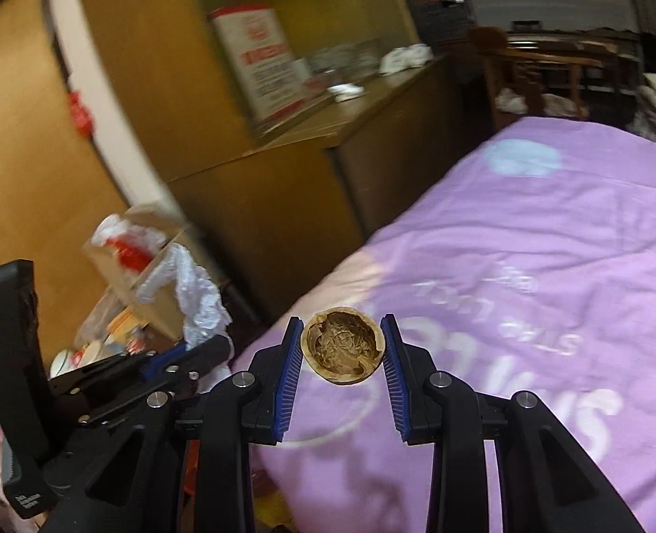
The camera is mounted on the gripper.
> Guess how far the point at 577,315 is from the lens. Tell me briefly.
Its depth is about 20.2cm.
> What's the distance to the point at 219,365 from the camera position? Tell me briefly.
Roughly 16.4cm.
> From the camera, how far is the point at 100,324? Tell me briefly.
74.4cm or so.
